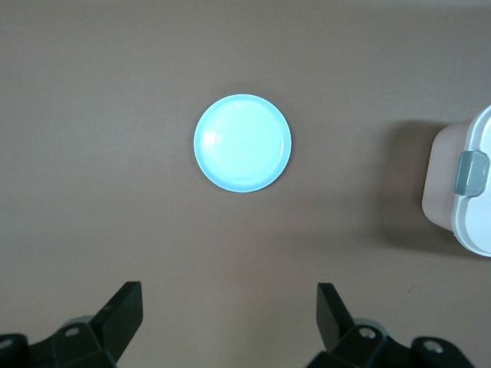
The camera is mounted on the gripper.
Query: For my lab report, what is the width of the light blue plate? I need it in mm. Answer in a sentence.
Result: I'd say 187 mm.
Query: Distance of the box @ (469, 184) relative to the light blue plate @ (242, 142)? I need it in mm. Tell me briefly.
Result: 375 mm
